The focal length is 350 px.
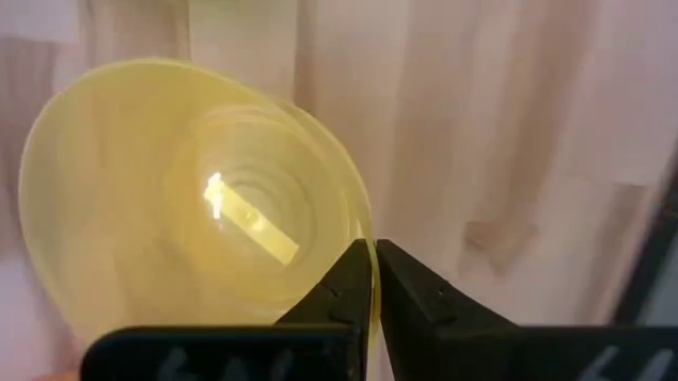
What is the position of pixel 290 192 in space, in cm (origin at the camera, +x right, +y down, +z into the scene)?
(-2.0, 0.1, 14.3)

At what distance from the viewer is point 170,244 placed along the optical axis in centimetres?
15.0

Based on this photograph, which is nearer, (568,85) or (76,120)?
(76,120)

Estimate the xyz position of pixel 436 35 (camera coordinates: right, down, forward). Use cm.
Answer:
(4.2, -6.7, 14.8)

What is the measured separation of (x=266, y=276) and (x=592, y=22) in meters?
0.180

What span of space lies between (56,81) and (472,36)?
181 millimetres

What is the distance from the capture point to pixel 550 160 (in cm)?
17.0

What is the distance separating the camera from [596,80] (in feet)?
0.516

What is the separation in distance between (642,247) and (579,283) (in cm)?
3.8

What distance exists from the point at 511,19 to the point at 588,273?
147mm

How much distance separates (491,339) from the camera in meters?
0.039

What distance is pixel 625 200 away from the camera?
0.179 metres

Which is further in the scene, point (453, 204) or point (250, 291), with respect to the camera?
point (453, 204)

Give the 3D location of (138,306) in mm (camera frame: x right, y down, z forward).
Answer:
(-90, 52, 154)

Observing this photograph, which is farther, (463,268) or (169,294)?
(463,268)

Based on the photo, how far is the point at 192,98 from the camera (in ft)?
0.426

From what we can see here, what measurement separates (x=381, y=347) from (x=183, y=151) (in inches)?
6.17

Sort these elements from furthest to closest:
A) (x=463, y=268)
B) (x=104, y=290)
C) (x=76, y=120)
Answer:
(x=463, y=268) > (x=104, y=290) > (x=76, y=120)

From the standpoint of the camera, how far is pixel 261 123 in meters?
0.135

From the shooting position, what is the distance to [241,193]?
143 mm

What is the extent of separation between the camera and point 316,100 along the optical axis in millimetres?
156

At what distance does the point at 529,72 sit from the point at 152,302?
0.199 metres

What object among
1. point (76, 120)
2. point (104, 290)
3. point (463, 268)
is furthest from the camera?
point (463, 268)
